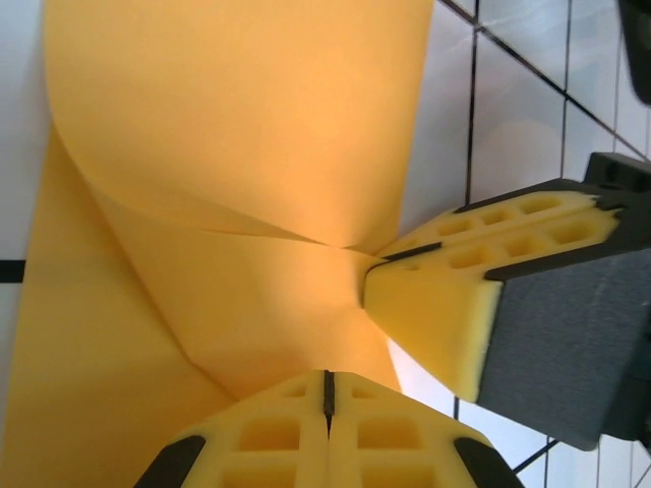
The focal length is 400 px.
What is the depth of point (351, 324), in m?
0.120
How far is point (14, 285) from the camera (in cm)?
6.8
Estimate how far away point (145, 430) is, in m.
0.083
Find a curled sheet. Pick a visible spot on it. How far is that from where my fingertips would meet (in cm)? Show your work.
Where the fingertips would meet: pixel (329, 392), depth ≈ 9.4 cm
Curled sheet: pixel (218, 205), depth ≈ 9.2 cm
Forward = object depth − fingertip depth = 9.2 − 9.4 = -0.2 cm
Right of the fingertips ≈ -2.5 cm
Down from the fingertips ≈ -4.3 cm
Total distance = √(forward² + right² + down²) = √((-0.2)² + (-2.5)² + (-4.3)²) = 5.0 cm
